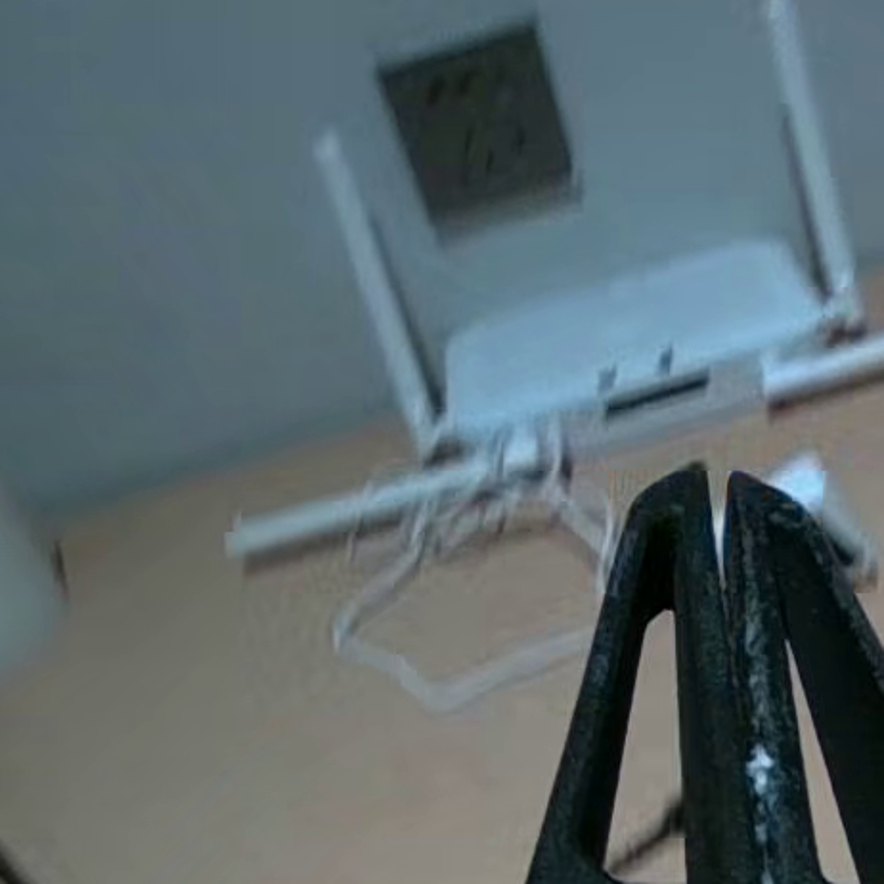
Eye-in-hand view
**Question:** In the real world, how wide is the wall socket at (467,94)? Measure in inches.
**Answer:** approximately 3.6 inches

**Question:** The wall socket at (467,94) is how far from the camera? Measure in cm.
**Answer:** approximately 70.3 centimeters

